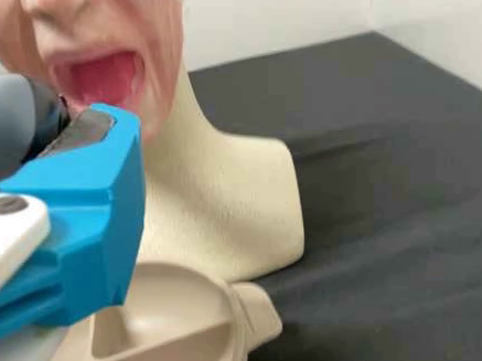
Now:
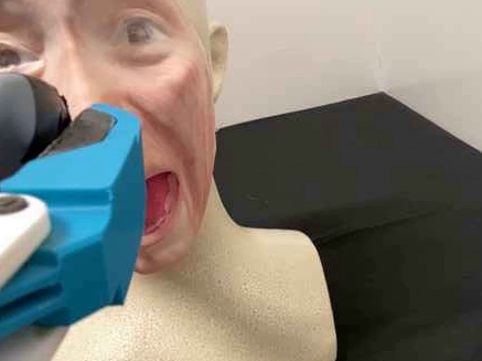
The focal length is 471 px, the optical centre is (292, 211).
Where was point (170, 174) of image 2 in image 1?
[135, 55]
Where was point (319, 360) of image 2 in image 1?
[287, 251]
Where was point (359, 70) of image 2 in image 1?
[351, 6]
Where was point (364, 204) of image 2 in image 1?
[345, 128]
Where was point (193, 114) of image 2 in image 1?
out of view
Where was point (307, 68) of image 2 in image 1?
[299, 4]
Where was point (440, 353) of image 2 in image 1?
[397, 243]
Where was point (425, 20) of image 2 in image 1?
out of view
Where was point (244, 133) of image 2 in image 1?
[236, 70]
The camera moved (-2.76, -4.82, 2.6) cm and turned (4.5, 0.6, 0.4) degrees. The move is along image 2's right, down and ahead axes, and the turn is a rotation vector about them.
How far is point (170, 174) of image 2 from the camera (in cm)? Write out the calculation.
Same point in image 1: (135, 55)
Lens distortion: small
With the camera's turn undone = (135, 55) rotated by (-4.5, -0.6, -0.4) degrees = (132, 96)
Disparity in y = 96 − 174 = -78 px
Pixels from centre = 96 − 211 = -115 px
Depth = (focal length × move down − pixels from centre × move ahead) / disparity = (471 × (-4.82) − (-115) × 2.6) / (-78) = (-2270.22 − (-299)) / (-78) = -1971.22 / (-78) = 25.3 cm
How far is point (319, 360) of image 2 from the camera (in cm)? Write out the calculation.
Same point in image 1: (287, 251)
Lens distortion: small
With the camera's turn undone = (287, 251) rotated by (-4.5, -0.6, -0.4) degrees = (282, 289)
Disparity in y = 289 − 360 = -71 px
Pixels from centre = 289 − 211 = 78 px
Depth = (focal length × move down − pixels from centre × move ahead) / disparity = (471 × (-4.82) − 78 × 2.6) / (-71) = (-2270.22 − 202.8) / (-71) = -2473.02 / (-71) = 34.8 cm
